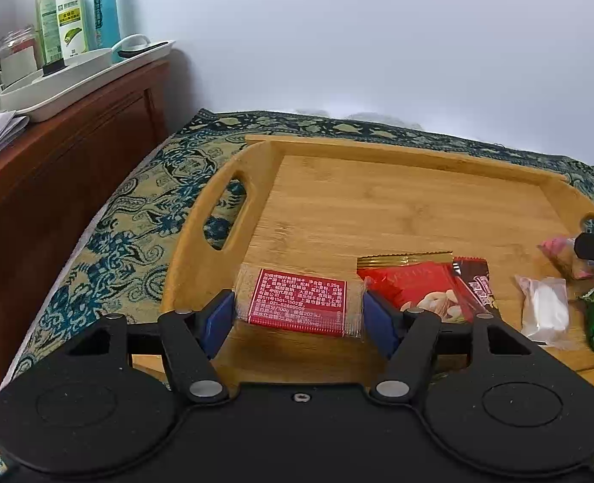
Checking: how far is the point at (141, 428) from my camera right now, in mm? 46 mm
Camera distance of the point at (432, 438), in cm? 4.6 cm
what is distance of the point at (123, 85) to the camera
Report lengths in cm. 30.5 cm
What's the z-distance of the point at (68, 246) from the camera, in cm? 27.6 cm
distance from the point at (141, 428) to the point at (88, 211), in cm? 33.8 cm
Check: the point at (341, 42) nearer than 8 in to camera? Nope
